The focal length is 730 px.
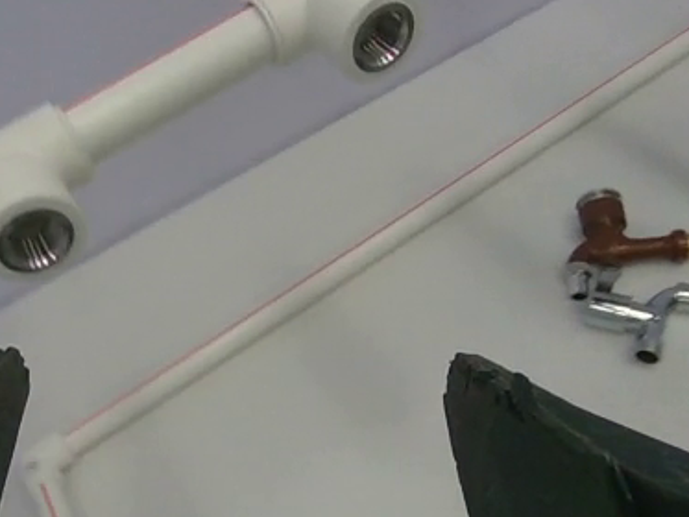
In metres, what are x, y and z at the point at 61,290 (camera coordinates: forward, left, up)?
(0.769, 0.312, -0.035)

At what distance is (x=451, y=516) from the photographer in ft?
1.751

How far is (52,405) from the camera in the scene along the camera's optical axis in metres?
0.666

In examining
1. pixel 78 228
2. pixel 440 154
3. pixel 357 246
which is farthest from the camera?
pixel 440 154

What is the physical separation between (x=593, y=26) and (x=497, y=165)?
25.3cm

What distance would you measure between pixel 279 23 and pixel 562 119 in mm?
566

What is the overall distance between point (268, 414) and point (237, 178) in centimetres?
31.9

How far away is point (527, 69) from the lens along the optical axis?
0.858 meters

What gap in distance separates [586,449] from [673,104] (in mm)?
761

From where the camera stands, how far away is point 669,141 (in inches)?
29.09

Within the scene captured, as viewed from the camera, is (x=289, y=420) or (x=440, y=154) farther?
(x=440, y=154)

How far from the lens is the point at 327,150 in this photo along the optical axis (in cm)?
83.4

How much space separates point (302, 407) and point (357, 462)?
0.235 ft

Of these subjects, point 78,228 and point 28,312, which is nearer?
point 78,228

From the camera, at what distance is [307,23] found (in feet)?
0.910

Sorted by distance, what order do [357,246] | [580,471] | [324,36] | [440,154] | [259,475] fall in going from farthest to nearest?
[440,154]
[357,246]
[259,475]
[324,36]
[580,471]

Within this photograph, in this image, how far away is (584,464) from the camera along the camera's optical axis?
93 millimetres

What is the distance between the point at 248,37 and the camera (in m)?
0.275

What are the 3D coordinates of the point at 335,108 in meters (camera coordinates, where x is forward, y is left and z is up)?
(0.879, 0.013, 0.180)

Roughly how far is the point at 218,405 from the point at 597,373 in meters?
0.311

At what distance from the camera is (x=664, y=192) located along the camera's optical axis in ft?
2.291

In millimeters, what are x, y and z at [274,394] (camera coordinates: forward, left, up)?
(630, 62, -119)

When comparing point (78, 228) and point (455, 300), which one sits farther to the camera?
point (455, 300)
